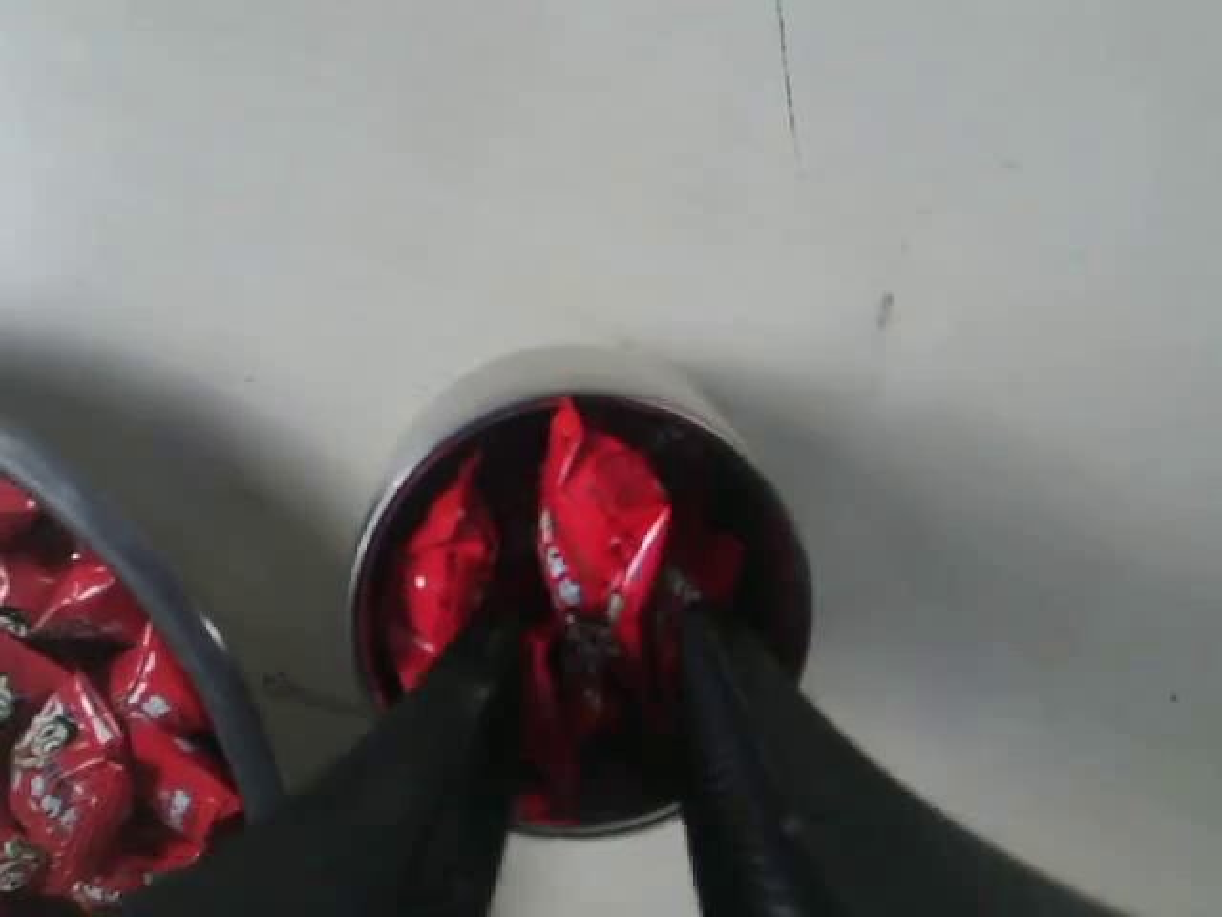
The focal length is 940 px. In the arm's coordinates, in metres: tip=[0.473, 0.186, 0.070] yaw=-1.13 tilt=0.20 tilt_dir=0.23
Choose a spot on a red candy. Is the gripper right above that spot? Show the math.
Red candy: pixel (149, 686)
Spot straight below the gripper: (599, 640)
Gap right in the image ~ -0.088 m
Gap up in the image ~ -0.036 m
Image right, in the arm's axes = (cos(yaw), sin(yaw)) = (cos(-1.13), sin(-1.13)) = (0.427, -0.904)
Image up, in the arm's axes = (-sin(yaw), cos(yaw)) = (0.904, 0.427)
Move = gap right * image right + gap up * image up = -0.088 * (0.427, -0.904) + (-0.036) * (0.904, 0.427) = (-0.070, 0.064) m
New position = tip + move = (0.473, 0.186) + (-0.070, 0.064) = (0.403, 0.250) m
Distance to move = sqrt((-0.070)**2 + 0.064**2) = 0.095 m
Lined up (within 0.02 m)? 0.095 >= 0.02, so no
